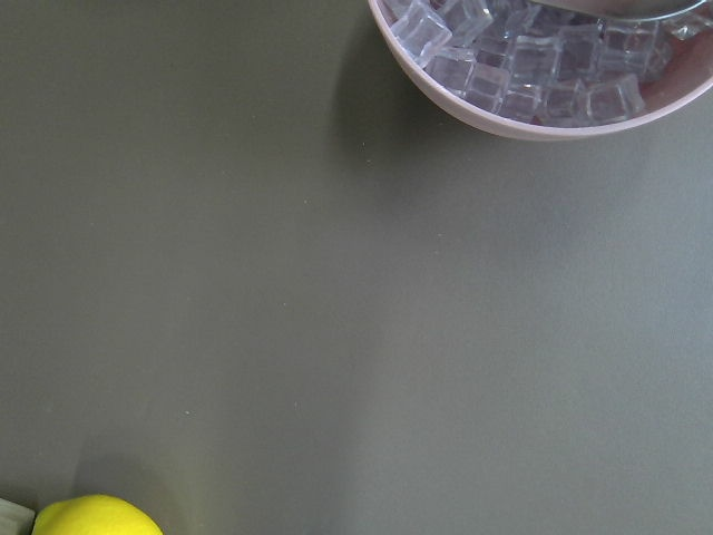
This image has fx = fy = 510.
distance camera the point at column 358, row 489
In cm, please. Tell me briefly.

It's about 33.1 cm away.

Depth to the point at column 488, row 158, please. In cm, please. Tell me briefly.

The point at column 488, row 158 sits about 33.3 cm away.

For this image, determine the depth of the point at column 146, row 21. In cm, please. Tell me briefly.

Roughly 34.7 cm from the viewpoint.

